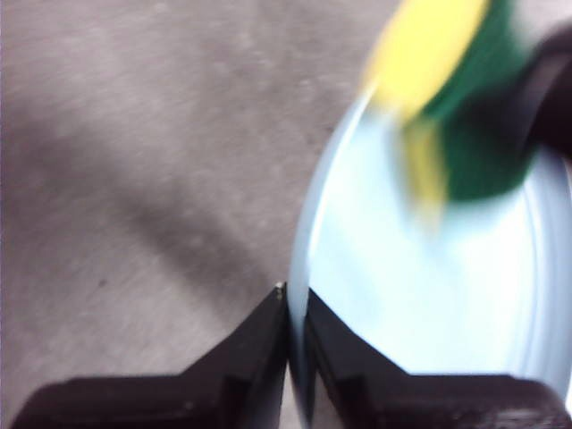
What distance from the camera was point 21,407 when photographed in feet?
0.761

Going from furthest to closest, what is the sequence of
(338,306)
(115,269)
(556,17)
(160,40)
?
(556,17)
(160,40)
(115,269)
(338,306)

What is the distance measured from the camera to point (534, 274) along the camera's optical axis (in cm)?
22.0

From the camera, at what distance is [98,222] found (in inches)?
10.67

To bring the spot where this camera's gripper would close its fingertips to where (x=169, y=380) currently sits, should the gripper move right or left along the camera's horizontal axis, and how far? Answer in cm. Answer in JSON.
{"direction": "left", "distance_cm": 1.7}

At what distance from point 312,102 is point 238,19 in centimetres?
9.6

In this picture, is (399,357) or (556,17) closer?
(399,357)

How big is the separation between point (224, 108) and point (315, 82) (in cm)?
9.3

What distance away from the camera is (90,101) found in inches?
11.43

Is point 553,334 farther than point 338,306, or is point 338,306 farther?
point 553,334

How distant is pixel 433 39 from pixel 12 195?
0.844 feet

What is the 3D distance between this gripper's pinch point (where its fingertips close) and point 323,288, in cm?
1.5

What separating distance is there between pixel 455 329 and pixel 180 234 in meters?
0.189

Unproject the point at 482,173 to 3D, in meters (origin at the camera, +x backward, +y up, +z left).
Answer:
(-0.190, 0.019, -0.088)

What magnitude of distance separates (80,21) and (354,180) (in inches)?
10.58

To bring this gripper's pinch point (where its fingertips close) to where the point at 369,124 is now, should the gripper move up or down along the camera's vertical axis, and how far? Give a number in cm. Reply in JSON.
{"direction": "up", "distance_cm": 6.2}

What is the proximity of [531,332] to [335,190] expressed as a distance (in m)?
0.147

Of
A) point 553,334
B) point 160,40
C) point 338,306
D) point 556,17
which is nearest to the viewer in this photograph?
point 338,306

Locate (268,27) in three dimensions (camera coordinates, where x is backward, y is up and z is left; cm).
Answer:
(-36.7, 16.9, 2.2)

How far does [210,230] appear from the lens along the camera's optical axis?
0.297 m

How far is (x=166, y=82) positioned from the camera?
1.039 ft

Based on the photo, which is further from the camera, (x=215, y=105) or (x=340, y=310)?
(x=215, y=105)

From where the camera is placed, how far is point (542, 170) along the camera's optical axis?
0.711ft

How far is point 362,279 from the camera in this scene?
157 mm

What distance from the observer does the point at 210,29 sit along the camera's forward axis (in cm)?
34.4

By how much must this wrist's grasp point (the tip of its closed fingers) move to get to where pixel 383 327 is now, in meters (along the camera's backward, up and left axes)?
(-0.031, -0.018, -0.037)

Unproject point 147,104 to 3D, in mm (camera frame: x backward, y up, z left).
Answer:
(-306, 83, 109)
